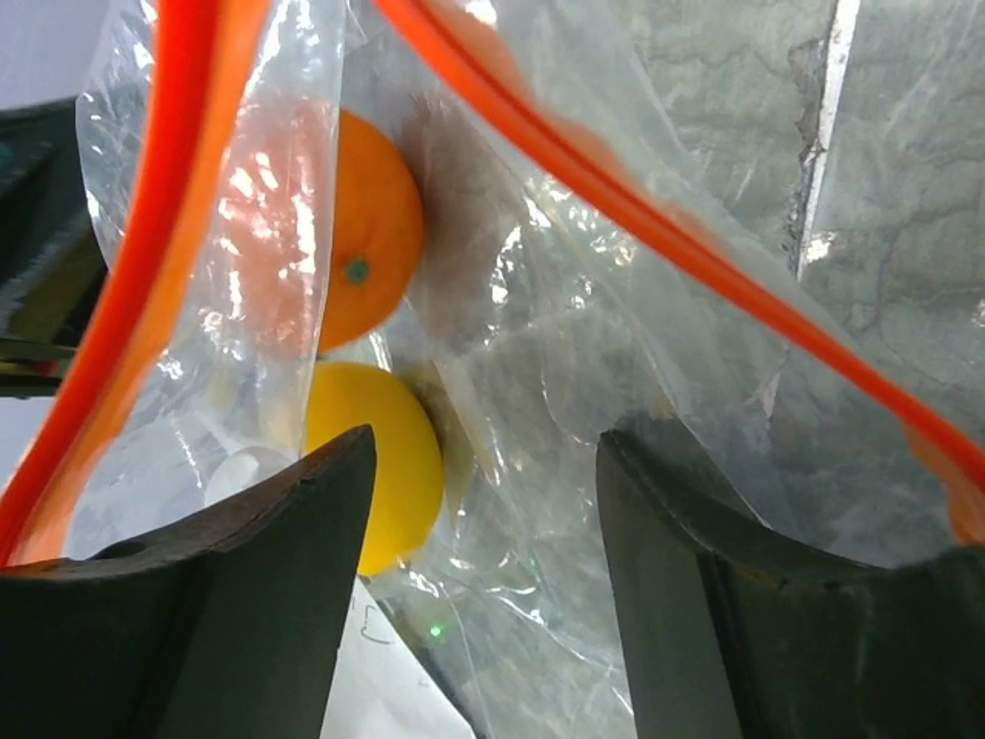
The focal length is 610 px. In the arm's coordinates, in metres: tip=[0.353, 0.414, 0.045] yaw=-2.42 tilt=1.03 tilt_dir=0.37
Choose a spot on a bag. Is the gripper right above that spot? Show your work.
Bag: at (542, 327)
Where the gripper would land: (570, 406)
Gap right in the image ≈ -0.013 m
Gap up in the image ≈ 0.018 m
Image right, in the arm's axes = (cos(yaw), sin(yaw)) = (cos(-2.42), sin(-2.42)) = (-0.751, -0.661)
Image up, in the arm's axes = (-sin(yaw), cos(yaw)) = (0.661, -0.751)
Move = gap right · image right + gap up · image up = -0.013 · (-0.751, -0.661) + 0.018 · (0.661, -0.751) = (0.022, -0.005) m
Goal = tip + move = (0.353, 0.414) + (0.022, -0.005) = (0.375, 0.409) m
Distance to move = √(0.022² + (-0.005)²) = 0.023 m
Lined up (within 0.02 m)? 0.023 ≥ 0.02, so no
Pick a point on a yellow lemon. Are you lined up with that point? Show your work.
Yellow lemon: at (416, 501)
Where the gripper would land: (570, 406)
Gap right in the image ≈ -0.048 m
Gap up in the image ≈ -0.060 m
Image right, in the arm's axes = (cos(yaw), sin(yaw)) = (cos(-2.42), sin(-2.42)) = (-0.751, -0.661)
Image up, in the arm's axes = (-sin(yaw), cos(yaw)) = (0.661, -0.751)
Move = gap right · image right + gap up · image up = -0.048 · (-0.751, -0.661) + (-0.060) · (0.661, -0.751) = (-0.004, 0.077) m
Goal = tip + move = (0.353, 0.414) + (-0.004, 0.077) = (0.349, 0.491) m
Distance to move = √((-0.004)² + 0.077²) = 0.077 m
Lined up (within 0.02 m)? 0.077 ≥ 0.02, so no
